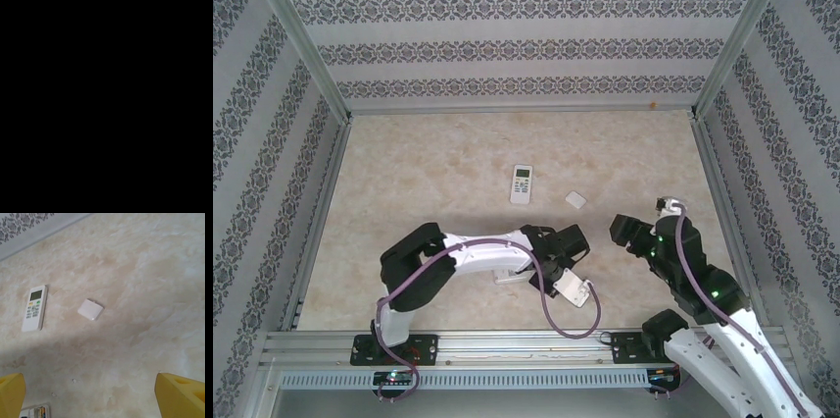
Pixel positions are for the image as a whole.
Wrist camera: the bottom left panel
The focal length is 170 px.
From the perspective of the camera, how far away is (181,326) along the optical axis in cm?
29.6

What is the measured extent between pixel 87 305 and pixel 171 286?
0.557 feet

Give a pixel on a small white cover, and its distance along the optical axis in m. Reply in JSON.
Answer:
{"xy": [89, 309], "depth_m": 0.369}

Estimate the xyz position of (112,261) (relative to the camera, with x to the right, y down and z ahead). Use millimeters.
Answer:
(23, -132, 420)

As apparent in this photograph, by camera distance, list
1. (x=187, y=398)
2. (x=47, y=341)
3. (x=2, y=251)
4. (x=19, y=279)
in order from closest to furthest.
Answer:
(x=187, y=398) < (x=47, y=341) < (x=19, y=279) < (x=2, y=251)

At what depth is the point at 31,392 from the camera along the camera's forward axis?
13.53 inches

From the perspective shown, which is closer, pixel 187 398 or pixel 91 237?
pixel 187 398

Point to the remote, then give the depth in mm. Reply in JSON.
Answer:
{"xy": [35, 308], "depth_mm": 427}

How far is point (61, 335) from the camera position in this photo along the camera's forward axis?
37.9 centimetres

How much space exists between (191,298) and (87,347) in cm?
20.8

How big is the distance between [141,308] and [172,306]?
5.4 cm

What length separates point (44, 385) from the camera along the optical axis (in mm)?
340

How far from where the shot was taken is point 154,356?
0.29 m

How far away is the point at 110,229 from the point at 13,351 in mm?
413

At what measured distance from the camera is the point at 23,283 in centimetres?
52.2

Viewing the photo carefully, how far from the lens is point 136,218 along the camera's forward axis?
454 millimetres

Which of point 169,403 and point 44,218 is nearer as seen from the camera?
point 169,403

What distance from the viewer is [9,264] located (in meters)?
0.61

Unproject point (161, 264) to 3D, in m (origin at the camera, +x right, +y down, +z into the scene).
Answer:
(0.120, -0.104, 0.364)
